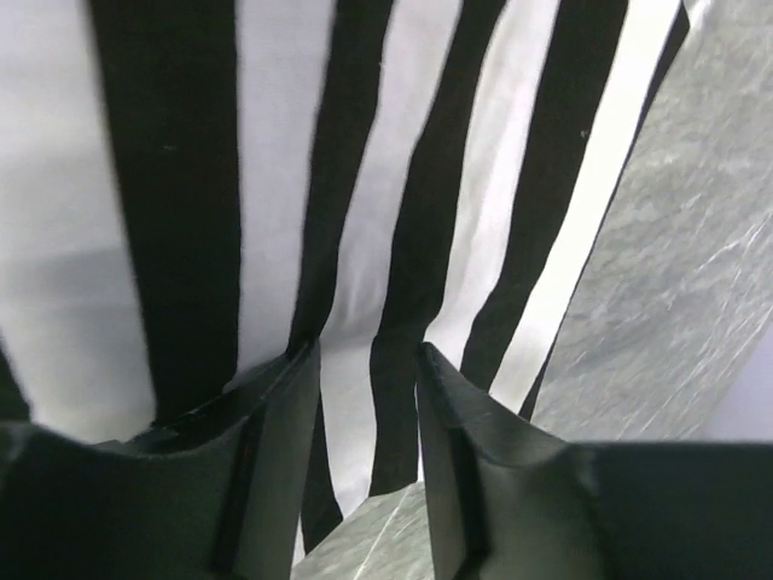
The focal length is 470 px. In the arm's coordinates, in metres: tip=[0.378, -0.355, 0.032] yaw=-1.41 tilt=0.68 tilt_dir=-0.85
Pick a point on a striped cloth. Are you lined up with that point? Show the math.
Striped cloth: at (243, 180)
Spot straight below the gripper: (342, 326)
Gap right in the image ≈ -0.028 m
Gap up in the image ≈ 0.055 m
Image right, in the arm's axes = (cos(yaw), sin(yaw)) = (cos(-1.41), sin(-1.41)) = (0.160, -0.987)
Image up, in the arm's axes = (-sin(yaw), cos(yaw)) = (0.987, 0.160)
Move = gap right · image right + gap up · image up = -0.028 · (0.160, -0.987) + 0.055 · (0.987, 0.160) = (0.050, 0.036) m
New position = tip + move = (0.378, -0.355) + (0.050, 0.036) = (0.428, -0.319) m
Distance to move = √(0.050² + 0.036²) = 0.062 m
Lined up (within 0.02 m)? 0.062 ≥ 0.02, so no
